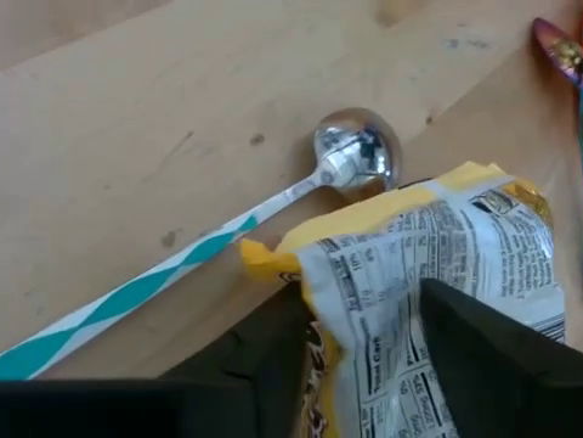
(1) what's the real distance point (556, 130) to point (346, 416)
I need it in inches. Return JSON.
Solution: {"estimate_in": 8.3}
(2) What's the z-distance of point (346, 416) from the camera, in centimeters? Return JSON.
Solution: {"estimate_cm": 8.7}
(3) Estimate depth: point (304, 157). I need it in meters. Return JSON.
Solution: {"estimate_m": 0.149}
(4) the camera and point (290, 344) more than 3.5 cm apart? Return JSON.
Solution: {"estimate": true}
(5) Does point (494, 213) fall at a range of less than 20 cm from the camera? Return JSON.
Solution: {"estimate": true}
